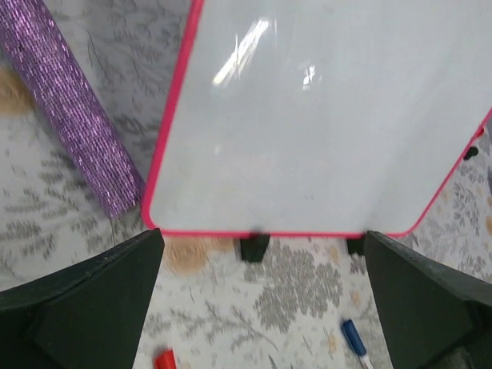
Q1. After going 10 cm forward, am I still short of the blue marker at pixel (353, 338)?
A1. No.

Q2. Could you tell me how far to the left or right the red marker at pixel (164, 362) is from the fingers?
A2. Left: 7.5 cm.

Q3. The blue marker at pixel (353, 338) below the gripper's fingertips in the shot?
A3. Yes.

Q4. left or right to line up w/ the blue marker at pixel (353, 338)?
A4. Right.

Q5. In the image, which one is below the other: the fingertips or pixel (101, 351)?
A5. Pixel (101, 351).

